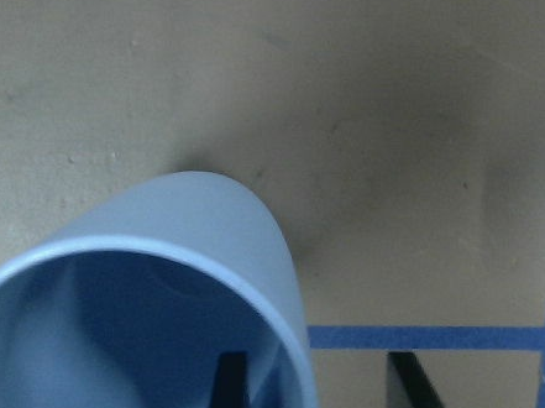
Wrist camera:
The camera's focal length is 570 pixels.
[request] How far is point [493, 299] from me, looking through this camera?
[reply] 21.9 centimeters
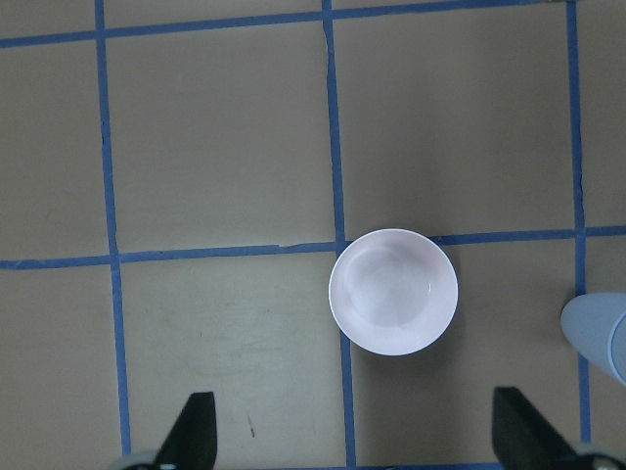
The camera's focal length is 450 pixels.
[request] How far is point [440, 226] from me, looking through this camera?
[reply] 46.4 centimeters
